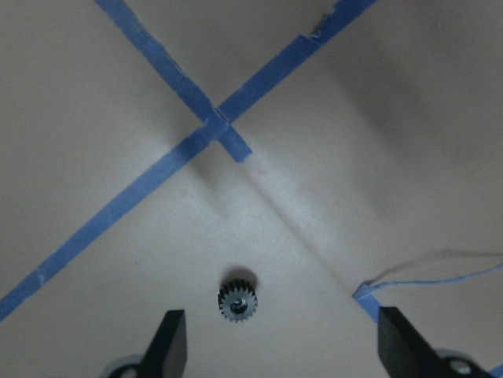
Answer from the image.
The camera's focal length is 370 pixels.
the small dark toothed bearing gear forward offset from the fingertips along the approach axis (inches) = 2.0
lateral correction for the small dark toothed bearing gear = left
